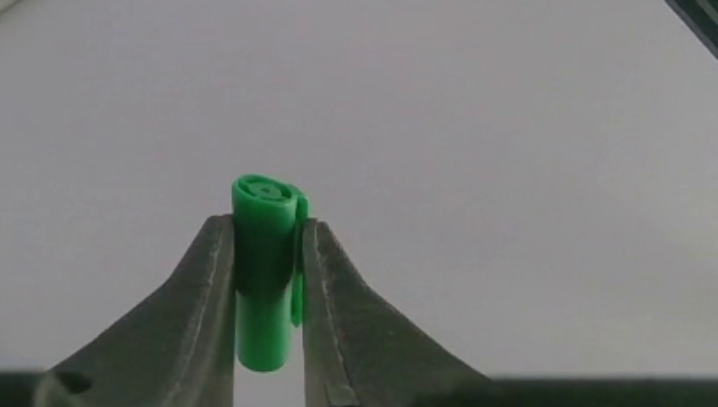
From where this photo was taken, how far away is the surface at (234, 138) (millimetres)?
911 mm
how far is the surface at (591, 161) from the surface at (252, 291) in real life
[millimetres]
806 mm
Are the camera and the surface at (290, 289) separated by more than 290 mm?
No
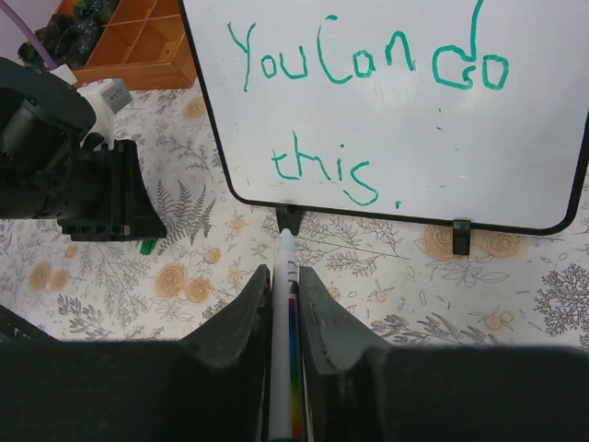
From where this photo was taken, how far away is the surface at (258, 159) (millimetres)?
374 mm
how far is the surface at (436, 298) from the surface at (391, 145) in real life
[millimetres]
132 mm
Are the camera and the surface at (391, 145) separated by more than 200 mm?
Yes
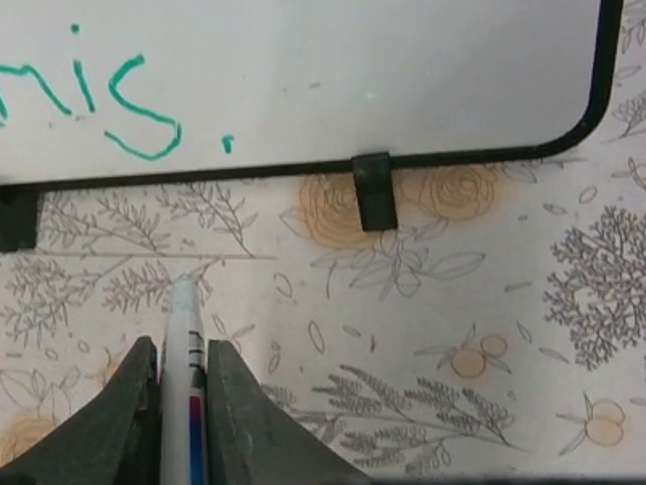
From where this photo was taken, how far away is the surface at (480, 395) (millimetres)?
260 mm
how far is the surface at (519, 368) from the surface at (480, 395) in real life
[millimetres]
16 mm
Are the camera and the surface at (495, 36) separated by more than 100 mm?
Yes
